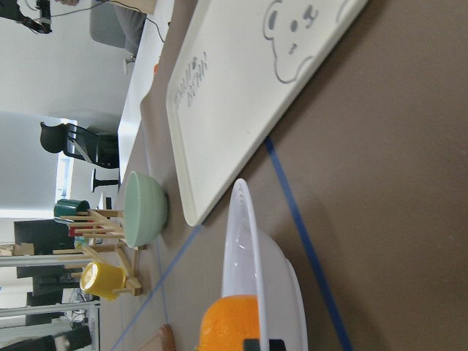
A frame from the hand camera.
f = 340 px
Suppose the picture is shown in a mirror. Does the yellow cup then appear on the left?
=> No.
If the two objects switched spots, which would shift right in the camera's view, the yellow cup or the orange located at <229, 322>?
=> The yellow cup.
